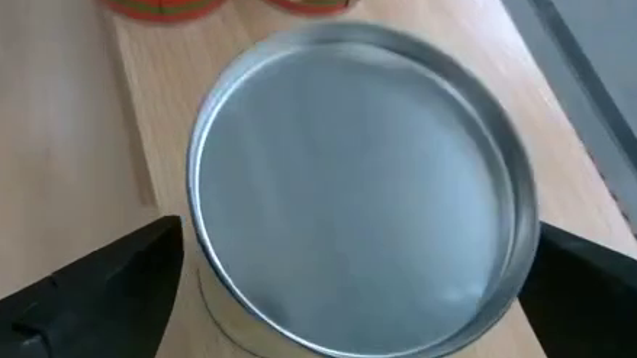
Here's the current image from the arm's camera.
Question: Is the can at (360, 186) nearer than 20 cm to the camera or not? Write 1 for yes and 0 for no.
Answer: 1

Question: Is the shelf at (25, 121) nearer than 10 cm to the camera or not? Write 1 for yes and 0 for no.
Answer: 0

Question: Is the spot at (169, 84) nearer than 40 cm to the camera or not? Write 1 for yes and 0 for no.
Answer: 1

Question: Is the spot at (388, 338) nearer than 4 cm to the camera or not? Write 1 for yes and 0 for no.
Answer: 0

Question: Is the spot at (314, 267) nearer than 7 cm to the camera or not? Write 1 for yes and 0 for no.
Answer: 0

